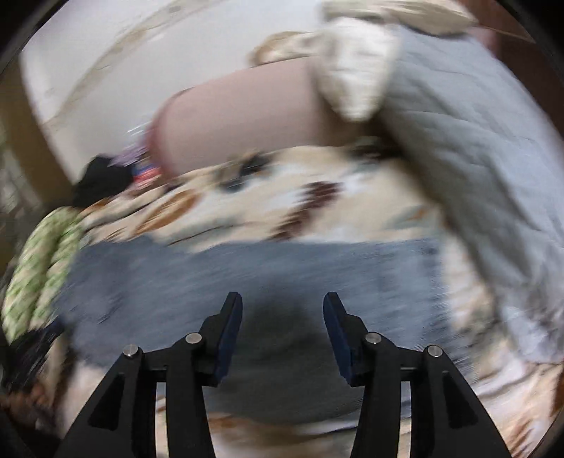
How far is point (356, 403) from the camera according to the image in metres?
0.13

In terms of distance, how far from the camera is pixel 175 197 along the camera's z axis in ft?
1.42

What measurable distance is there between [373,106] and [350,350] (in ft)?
0.99

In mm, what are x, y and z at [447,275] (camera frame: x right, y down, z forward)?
(185, 37, 186)

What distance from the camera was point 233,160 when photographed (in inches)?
17.97

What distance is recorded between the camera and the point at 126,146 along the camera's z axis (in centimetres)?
74.5

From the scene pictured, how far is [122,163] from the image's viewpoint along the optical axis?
0.51 m

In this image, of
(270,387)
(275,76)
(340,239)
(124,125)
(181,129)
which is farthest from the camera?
(124,125)

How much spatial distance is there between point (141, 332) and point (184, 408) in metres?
0.24

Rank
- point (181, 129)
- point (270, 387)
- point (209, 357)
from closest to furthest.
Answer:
point (209, 357) < point (270, 387) < point (181, 129)

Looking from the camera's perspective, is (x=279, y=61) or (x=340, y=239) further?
(x=279, y=61)

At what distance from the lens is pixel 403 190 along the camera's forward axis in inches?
11.09

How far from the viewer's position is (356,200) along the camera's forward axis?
29.2cm

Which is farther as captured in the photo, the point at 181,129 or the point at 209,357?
the point at 181,129

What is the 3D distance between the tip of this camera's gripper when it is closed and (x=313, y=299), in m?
0.09

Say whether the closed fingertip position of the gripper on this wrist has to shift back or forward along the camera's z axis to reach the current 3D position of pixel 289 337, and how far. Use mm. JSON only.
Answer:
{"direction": "forward", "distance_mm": 58}

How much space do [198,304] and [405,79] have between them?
1.309ft

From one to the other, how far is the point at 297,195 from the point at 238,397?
28.4 centimetres

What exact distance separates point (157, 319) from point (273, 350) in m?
0.15

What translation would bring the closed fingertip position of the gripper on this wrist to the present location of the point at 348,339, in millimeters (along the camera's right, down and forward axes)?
(26, 4, -49)

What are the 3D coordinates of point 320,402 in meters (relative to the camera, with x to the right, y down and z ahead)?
(0.032, 0.134, 0.142)

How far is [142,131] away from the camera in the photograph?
54.0cm

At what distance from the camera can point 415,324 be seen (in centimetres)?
15.8

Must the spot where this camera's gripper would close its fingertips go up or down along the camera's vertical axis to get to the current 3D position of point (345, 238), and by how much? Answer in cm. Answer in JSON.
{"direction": "up", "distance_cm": 4.1}

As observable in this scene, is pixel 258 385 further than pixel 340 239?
No

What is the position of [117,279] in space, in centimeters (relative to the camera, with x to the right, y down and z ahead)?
(-27.3, 6.2, 28.0)

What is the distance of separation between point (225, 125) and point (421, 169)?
1.317ft
